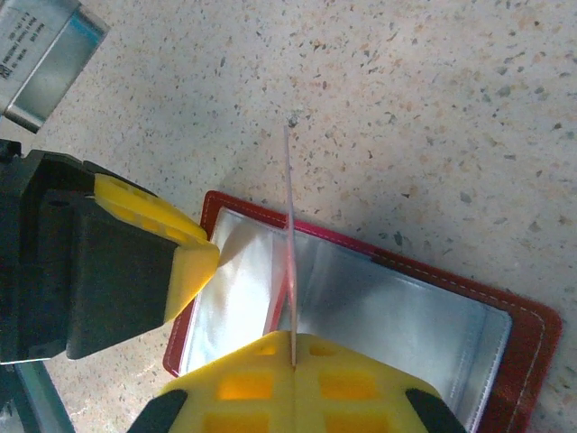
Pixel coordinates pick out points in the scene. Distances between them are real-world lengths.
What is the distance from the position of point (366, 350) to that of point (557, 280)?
64 millimetres

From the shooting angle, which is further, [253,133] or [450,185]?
[253,133]

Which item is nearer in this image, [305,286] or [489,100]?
[489,100]

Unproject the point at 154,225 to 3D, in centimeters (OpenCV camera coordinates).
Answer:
(-5.7, 0.2, 14.7)

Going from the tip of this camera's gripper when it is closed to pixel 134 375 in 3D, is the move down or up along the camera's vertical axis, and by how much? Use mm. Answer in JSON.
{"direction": "down", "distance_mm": 68}

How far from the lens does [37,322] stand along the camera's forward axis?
12.7cm

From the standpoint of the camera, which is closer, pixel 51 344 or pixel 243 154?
pixel 51 344

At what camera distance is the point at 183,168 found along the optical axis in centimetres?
20.9

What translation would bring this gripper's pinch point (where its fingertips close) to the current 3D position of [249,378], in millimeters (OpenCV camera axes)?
(-10, -3, -22)

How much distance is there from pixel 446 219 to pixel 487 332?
0.037 m

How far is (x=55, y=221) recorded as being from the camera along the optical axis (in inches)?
4.61

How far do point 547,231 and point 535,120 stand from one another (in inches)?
1.32

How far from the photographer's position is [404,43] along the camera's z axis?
0.431 ft

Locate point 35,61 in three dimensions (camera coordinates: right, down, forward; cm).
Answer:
(-7.7, -4.8, 10.6)

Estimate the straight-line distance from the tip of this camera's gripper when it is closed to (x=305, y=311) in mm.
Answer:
54

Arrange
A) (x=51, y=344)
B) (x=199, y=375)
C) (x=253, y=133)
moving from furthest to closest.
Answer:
(x=253, y=133) → (x=51, y=344) → (x=199, y=375)

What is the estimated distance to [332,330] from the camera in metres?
0.137

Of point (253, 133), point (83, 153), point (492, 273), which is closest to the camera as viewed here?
point (492, 273)

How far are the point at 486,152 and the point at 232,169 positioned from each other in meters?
0.117

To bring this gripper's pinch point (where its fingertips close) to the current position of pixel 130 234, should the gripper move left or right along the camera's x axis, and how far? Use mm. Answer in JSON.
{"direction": "left", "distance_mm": 58}

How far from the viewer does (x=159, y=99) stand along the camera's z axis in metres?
0.228

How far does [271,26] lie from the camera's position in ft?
0.565

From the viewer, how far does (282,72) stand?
0.166 metres

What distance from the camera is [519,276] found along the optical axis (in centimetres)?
10.6

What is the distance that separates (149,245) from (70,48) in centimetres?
6.9

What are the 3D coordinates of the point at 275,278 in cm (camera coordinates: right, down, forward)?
(-0.6, 2.5, 15.3)

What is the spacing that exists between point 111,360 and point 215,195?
15.7 cm
